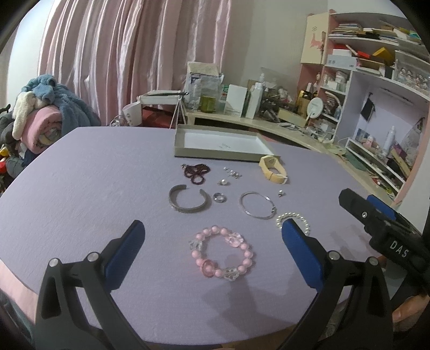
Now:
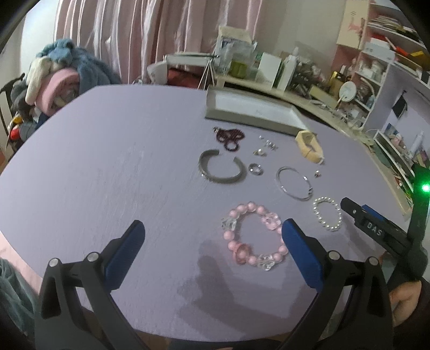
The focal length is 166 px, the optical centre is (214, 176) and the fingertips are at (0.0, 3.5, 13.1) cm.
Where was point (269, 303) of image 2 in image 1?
[238, 309]
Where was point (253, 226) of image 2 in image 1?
[218, 245]
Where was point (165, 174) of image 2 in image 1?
[140, 208]
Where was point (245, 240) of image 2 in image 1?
[211, 257]
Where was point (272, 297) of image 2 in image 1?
[240, 304]
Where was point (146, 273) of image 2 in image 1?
[126, 290]
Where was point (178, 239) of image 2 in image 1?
[152, 260]
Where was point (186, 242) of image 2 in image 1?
[159, 262]
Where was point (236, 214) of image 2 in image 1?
[202, 236]
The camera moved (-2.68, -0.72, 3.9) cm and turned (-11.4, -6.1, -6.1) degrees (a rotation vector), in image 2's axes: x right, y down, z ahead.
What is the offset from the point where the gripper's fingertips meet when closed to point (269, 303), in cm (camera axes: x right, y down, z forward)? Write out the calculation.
Same point in image 1: (238, 309)
Lens distortion: significant, but it mostly cancels in the depth
With the camera's turn undone = (238, 309) rotated by (11.4, 6.1, 6.1) degrees = (241, 266)
Shift in y = 266 - 303 = -37 px
Pixels from centre = 266 - 176 = 90 px
Depth = (focal length · move down - pixels from centre · move ahead) / shift = (166 · (-0.72) - 90 · 3.9) / (-37) = (-119.52 - 351) / (-37) = -470.52 / (-37) = 12.7 cm
Right of the camera ≈ 5.7 cm
Down from the camera ≈ 13.1 cm
Offset = (right, down, depth) - fingertips = (5.7, 13.1, 12.7) - (0.0, 3.5, 13.1) = (5.7, 9.6, -0.4) cm
If I closed now, would that point be between the fingertips? no
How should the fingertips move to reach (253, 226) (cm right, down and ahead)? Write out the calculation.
Same point in image 1: (218, 245)
Lens distortion: too large to triangulate
Depth by eye ≈ 19.0 cm
Right of the camera ≈ 4.7 cm
Down from the camera ≈ 6.0 cm
Offset = (right, down, depth) - fingertips = (4.7, 6.0, 19.0) - (0.0, 3.5, 13.1) = (4.7, 2.5, 5.9) cm
If I closed now, would that point be between the fingertips? no
